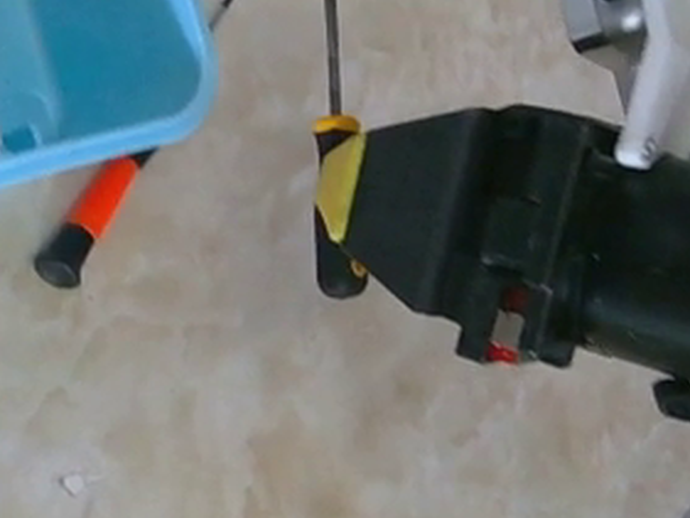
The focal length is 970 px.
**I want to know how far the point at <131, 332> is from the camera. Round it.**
13 inches

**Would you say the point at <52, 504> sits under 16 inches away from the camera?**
Yes

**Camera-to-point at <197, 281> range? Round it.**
14 inches

